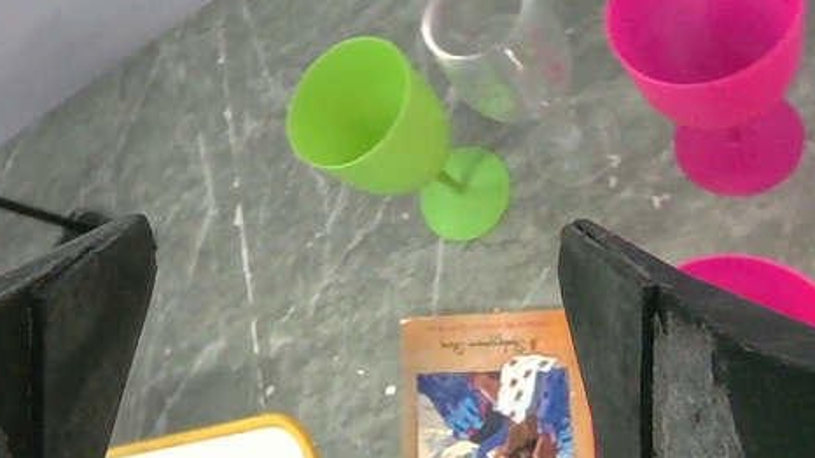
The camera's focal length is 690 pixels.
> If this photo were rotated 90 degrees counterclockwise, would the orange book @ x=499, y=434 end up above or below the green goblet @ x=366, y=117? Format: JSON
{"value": "above"}
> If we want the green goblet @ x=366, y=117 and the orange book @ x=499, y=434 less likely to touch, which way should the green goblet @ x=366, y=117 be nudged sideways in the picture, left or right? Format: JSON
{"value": "left"}
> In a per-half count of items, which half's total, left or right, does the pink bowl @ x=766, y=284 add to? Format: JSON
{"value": "right"}
